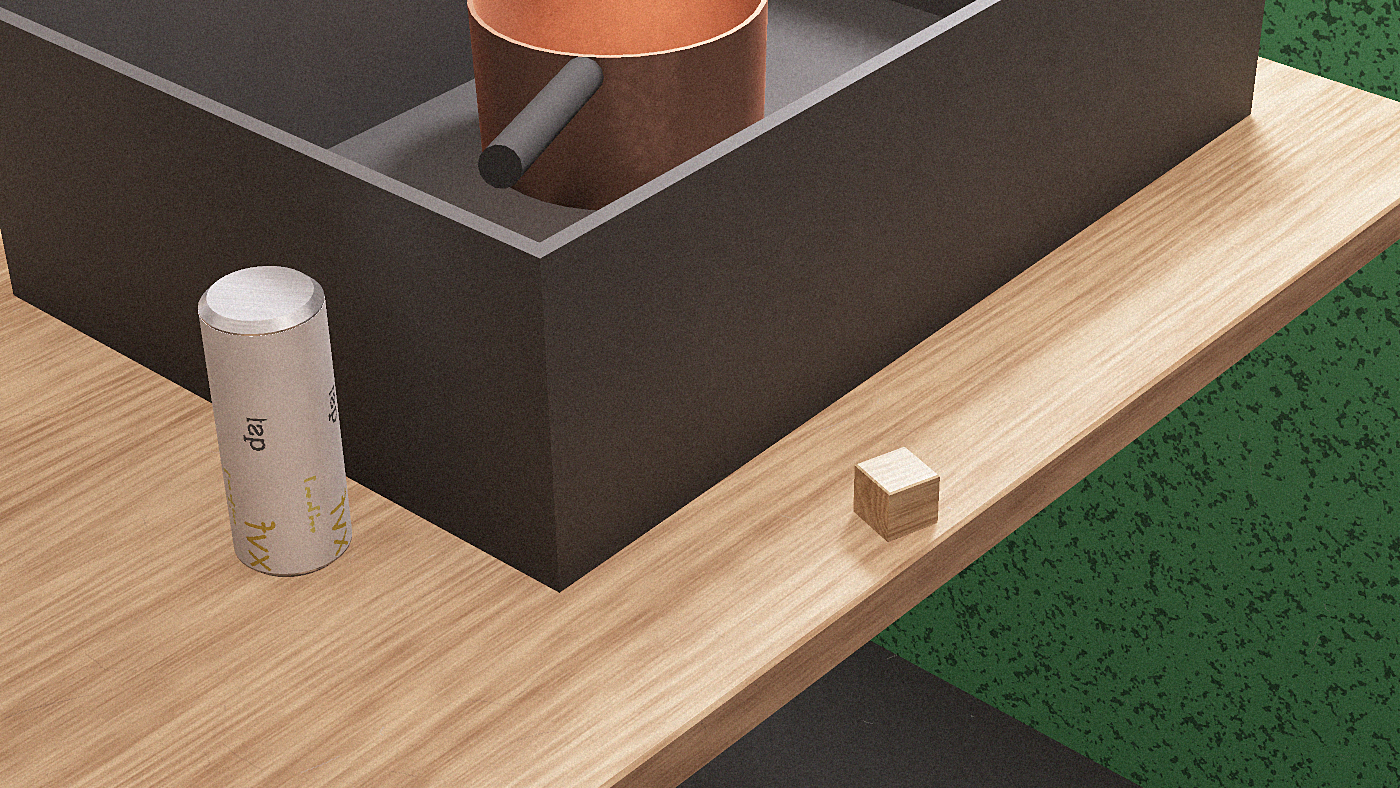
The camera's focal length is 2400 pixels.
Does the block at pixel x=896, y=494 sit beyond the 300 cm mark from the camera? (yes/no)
No
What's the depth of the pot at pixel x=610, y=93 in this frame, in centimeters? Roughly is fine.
129 cm
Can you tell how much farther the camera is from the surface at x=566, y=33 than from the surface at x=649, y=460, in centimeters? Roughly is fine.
37 cm
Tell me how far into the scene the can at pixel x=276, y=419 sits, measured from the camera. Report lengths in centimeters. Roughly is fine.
102 cm
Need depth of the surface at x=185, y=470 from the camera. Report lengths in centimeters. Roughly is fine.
114 cm
